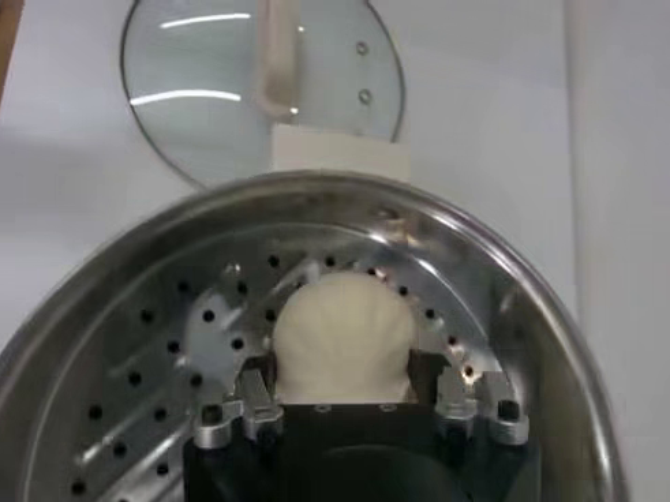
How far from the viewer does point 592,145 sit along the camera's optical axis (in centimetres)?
52.9

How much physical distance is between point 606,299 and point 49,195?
1.836ft

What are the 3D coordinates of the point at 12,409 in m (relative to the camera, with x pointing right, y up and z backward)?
(-0.134, -0.066, -0.181)

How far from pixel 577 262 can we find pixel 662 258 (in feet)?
0.293

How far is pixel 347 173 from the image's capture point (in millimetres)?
231

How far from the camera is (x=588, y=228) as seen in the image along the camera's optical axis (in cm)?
51.9

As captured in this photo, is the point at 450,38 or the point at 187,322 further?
the point at 450,38

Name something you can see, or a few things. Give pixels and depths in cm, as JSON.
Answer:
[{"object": "perforated tray", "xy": [157, 394], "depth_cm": 23.8}, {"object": "held bun", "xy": [341, 332], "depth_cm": 22.3}]

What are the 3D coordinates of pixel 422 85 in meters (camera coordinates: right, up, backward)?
(0.096, 0.184, -0.503)

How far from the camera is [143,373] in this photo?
23.8cm

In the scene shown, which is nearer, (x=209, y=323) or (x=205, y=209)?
(x=205, y=209)

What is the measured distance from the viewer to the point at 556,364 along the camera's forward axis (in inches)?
9.81

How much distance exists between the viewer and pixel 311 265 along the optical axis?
0.270 meters

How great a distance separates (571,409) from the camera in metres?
0.247

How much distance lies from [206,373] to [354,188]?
0.130 meters

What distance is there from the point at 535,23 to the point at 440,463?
596mm

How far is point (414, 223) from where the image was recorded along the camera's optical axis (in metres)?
0.240
